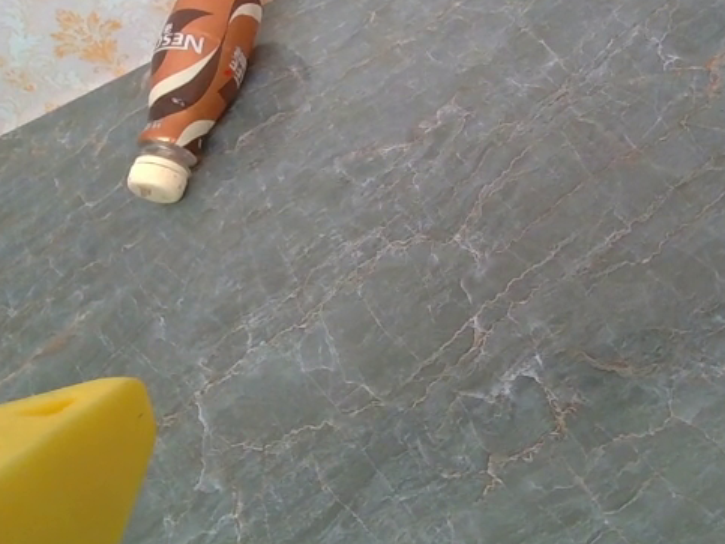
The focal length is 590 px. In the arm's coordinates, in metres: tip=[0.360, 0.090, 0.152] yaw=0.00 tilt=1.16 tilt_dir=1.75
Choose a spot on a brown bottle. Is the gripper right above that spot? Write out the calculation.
Brown bottle: pixel (197, 62)
Where the gripper would land: (592, 531)
Gap right in the picture ≈ -0.200 m
Gap up in the picture ≈ 0.262 m
Picture right, in the arm's axes = (cos(yaw), sin(yaw)) = (cos(0.00), sin(0.00)) = (1.000, 0.000)
Picture up, in the arm's axes = (-sin(yaw), cos(yaw)) = (0.000, 1.000)
Move = gap right × picture right + gap up × picture up = -0.200 × (1.000, 0.000) + 0.262 × (0.000, 1.000) = (-0.200, 0.262) m
Goal = tip + move = (0.360, 0.090) + (-0.200, 0.262) = (0.160, 0.352) m
Distance to move = √((-0.200)² + 0.262²) = 0.330 m
Lined up (within 0.02 m)? 0.330 ≥ 0.02, so no
